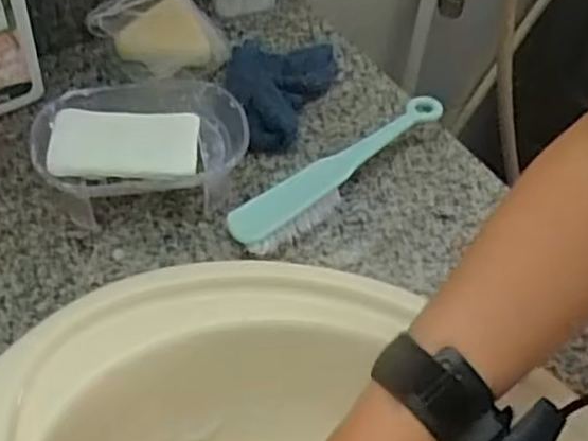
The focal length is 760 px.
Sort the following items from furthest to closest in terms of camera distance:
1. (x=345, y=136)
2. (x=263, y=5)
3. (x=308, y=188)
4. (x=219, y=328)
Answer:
1. (x=263, y=5)
2. (x=345, y=136)
3. (x=308, y=188)
4. (x=219, y=328)

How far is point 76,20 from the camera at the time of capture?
651 mm

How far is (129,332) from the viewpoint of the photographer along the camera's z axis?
499mm

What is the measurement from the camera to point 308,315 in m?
0.52

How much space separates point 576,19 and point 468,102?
21.2cm

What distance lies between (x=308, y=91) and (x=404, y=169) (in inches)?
4.17

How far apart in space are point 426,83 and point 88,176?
0.66m

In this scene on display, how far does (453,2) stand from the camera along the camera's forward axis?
90.8 cm

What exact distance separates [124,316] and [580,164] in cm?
29.5

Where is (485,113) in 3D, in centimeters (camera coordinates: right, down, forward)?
(28.9, -16.1, 116.1)

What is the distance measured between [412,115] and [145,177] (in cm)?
22.2

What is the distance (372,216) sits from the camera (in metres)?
0.58

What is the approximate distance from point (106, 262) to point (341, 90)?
0.26 metres

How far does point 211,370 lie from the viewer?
51.9 centimetres

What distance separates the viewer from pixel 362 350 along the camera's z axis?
530 mm

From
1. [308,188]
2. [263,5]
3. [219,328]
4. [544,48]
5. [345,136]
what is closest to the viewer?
[219,328]

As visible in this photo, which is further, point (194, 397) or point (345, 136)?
point (345, 136)

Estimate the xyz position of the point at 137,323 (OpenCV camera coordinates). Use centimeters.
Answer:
(-10.3, 6.8, 50.1)

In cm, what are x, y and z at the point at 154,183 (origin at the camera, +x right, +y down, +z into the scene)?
(-9.7, -2.5, 52.5)

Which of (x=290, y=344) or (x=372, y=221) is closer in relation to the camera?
(x=290, y=344)

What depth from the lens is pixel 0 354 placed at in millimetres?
480

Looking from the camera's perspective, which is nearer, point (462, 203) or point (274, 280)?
point (274, 280)

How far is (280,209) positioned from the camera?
55.4 centimetres
